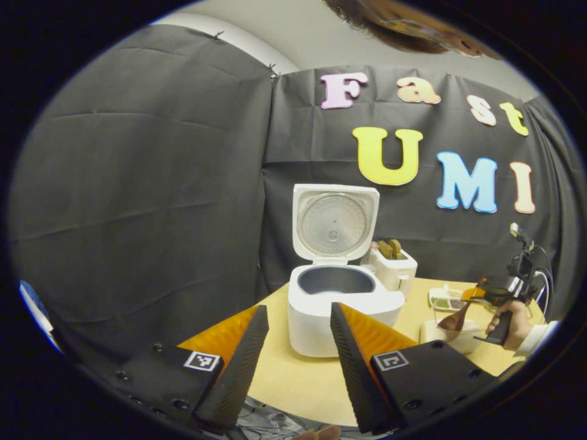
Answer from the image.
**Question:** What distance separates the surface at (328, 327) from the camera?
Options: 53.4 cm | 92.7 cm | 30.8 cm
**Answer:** 30.8 cm

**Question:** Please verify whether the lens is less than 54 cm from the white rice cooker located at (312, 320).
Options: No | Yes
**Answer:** Yes

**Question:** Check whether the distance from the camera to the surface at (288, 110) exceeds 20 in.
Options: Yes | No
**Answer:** Yes

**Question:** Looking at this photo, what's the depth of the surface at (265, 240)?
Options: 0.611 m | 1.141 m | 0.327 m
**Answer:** 1.141 m

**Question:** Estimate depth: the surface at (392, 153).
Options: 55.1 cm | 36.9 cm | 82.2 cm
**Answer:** 82.2 cm

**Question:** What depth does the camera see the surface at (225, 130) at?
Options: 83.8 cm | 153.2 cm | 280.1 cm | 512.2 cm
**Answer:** 83.8 cm

